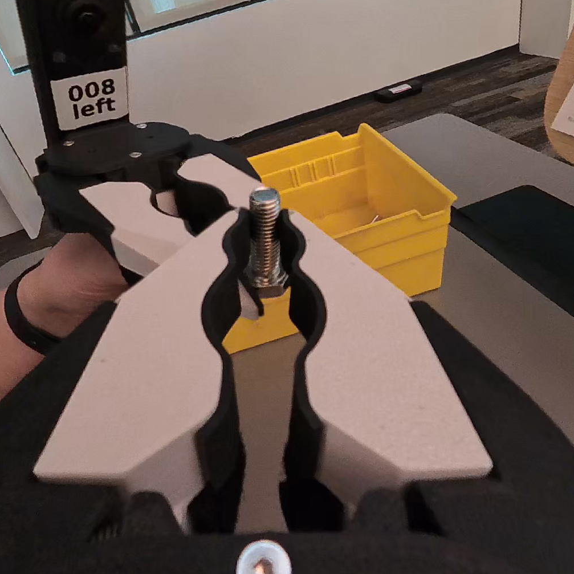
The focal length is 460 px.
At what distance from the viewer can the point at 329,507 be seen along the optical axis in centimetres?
31.5

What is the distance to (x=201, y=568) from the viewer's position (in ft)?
0.173

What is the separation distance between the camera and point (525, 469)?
0.068 metres

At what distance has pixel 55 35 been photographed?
19.2cm

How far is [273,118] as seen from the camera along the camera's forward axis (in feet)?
9.511
